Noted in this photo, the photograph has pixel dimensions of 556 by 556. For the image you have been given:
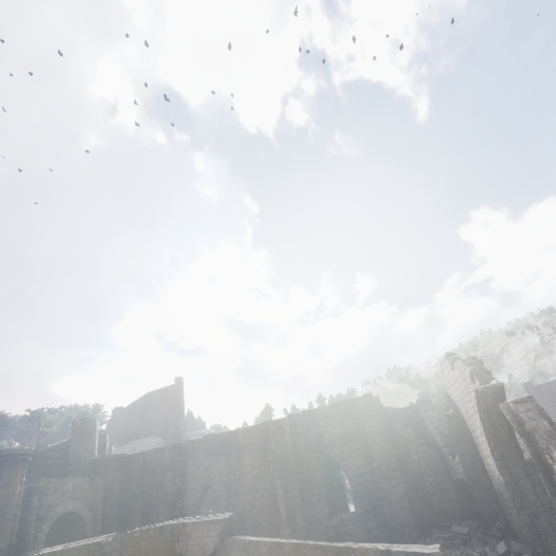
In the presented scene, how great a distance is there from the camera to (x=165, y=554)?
1022 centimetres

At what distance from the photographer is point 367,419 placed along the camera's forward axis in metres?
18.6

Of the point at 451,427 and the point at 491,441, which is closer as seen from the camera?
the point at 491,441

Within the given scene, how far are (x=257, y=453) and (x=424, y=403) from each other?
13207mm

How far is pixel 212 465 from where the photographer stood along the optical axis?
19961 millimetres

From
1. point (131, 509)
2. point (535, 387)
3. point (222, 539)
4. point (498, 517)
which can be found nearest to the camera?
point (222, 539)

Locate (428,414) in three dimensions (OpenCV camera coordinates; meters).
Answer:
(10.95, 10.06, 23.08)

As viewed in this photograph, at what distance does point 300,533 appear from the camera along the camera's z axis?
16842mm

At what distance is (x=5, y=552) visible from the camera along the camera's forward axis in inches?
520

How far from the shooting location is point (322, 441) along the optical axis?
19.0 metres

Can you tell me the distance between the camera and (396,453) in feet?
58.1

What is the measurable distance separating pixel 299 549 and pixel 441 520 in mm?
11115

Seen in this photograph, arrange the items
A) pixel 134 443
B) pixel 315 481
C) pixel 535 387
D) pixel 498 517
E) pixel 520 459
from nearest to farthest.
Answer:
pixel 520 459 < pixel 498 517 < pixel 315 481 < pixel 134 443 < pixel 535 387

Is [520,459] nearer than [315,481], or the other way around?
[520,459]

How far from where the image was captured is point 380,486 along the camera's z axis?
16861 mm

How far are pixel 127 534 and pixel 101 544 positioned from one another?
136cm

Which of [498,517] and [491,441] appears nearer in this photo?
[491,441]

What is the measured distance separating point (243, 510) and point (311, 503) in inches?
155

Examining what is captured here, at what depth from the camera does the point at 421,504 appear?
1625cm

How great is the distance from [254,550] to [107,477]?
1470cm

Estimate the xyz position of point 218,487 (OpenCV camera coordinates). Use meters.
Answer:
(-3.41, 12.53, 19.20)

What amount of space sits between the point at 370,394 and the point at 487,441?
831cm

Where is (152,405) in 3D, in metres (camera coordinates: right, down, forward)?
(-19.71, 20.88, 53.54)
